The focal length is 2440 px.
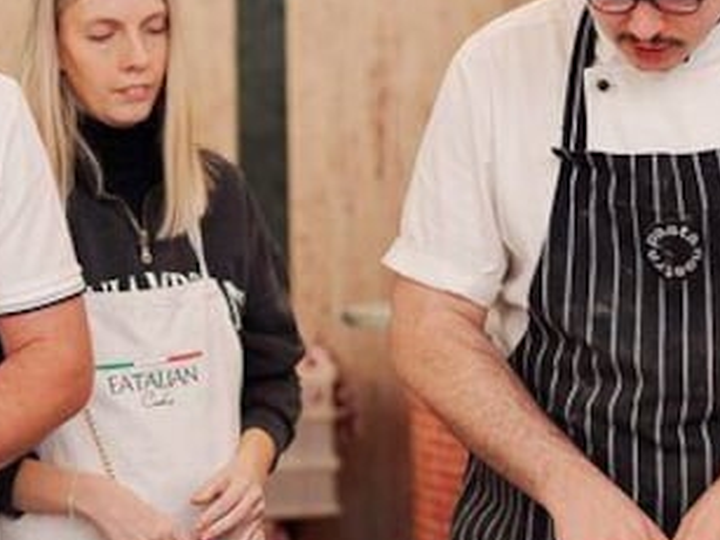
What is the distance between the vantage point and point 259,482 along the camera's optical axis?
3.50m

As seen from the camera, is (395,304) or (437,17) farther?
(437,17)

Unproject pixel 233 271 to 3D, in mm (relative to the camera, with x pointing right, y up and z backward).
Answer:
(-181, -2, -3534)

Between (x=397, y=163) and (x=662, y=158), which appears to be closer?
(x=662, y=158)

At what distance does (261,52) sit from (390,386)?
3.14 feet

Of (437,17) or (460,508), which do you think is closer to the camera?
(460,508)

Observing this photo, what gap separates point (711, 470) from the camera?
2.77m

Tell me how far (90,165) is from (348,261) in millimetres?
3148

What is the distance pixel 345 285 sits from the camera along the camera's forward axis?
658 cm

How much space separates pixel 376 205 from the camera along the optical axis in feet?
21.6

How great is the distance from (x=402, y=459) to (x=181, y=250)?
3254 millimetres

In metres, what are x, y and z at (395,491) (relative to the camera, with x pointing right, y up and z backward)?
(0.10, -0.60, -6.64)

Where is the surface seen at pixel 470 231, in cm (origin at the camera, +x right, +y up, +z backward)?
(13, 4, -283)

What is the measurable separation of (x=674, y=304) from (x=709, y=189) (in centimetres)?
14

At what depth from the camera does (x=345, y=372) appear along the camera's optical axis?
6.57m

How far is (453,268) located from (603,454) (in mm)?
275

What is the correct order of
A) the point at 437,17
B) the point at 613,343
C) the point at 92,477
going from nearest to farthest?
the point at 613,343
the point at 92,477
the point at 437,17

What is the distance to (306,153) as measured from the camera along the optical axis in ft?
21.5

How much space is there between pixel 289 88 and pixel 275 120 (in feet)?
0.31

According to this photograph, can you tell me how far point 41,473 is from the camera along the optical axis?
3328 mm

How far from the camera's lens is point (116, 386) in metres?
3.38

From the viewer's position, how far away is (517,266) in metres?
2.86

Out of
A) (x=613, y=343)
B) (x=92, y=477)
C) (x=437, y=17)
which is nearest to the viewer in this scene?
(x=613, y=343)
